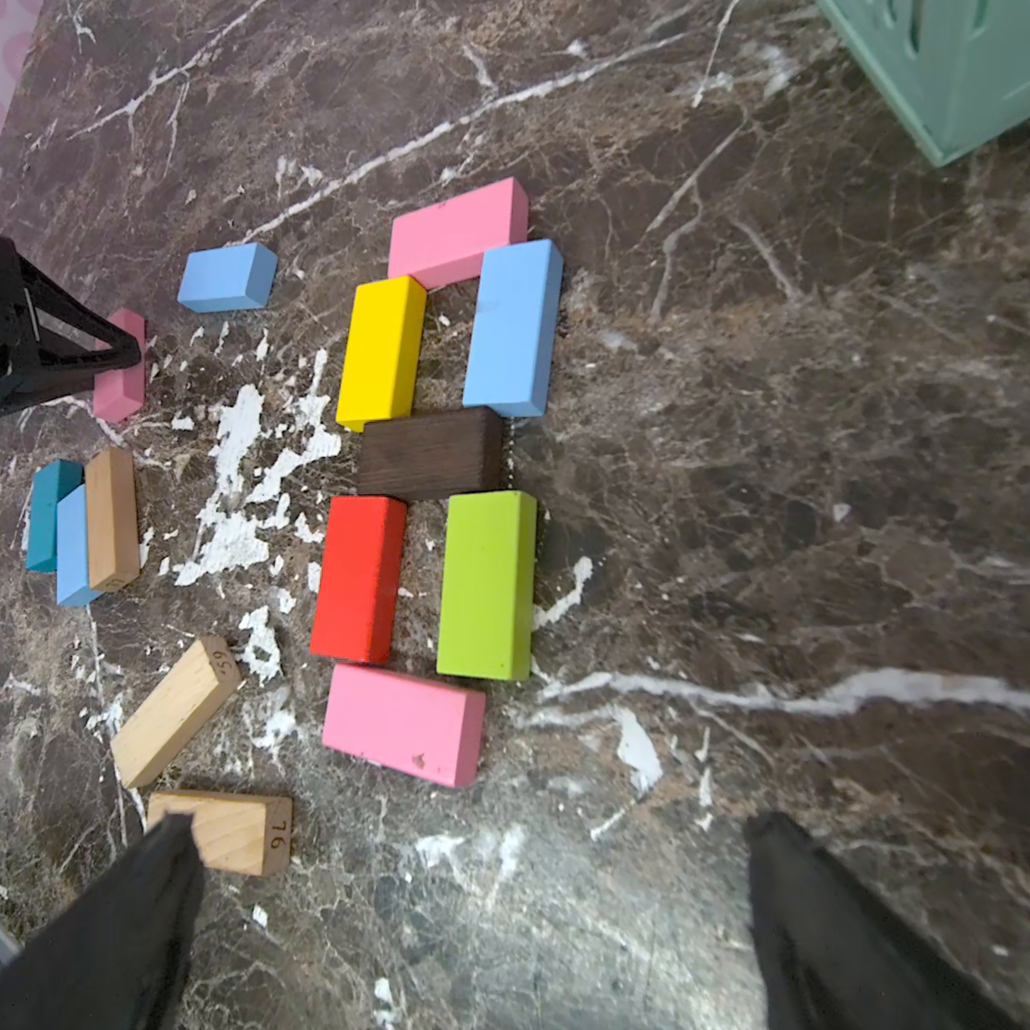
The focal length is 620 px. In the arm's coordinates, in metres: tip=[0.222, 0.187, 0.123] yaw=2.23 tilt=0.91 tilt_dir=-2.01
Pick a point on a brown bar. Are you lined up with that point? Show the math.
Brown bar: pixel (430, 454)
Where the gripper would land if lowered straight down: (665, 786)
Gap right in the image ≈ -0.075 m
Gap up in the image ≈ 0.109 m
Image right, in the arm's axes = (cos(yaw), sin(yaw)) = (cos(2.23), sin(2.23)) = (-0.612, 0.790)
Image up, in the arm's axes = (-sin(yaw), cos(yaw)) = (-0.790, -0.612)
Move = gap right · image right + gap up · image up = -0.075 · (-0.612, 0.790) + 0.109 · (-0.790, -0.612) = (-0.040, -0.126) m
New position = tip + move = (0.222, 0.187) + (-0.040, -0.126) = (0.182, 0.061) m
Distance to move = √((-0.040)² + (-0.126)²) = 0.132 m
Lined up (within 0.02 m)? 0.132 ≥ 0.02, so no
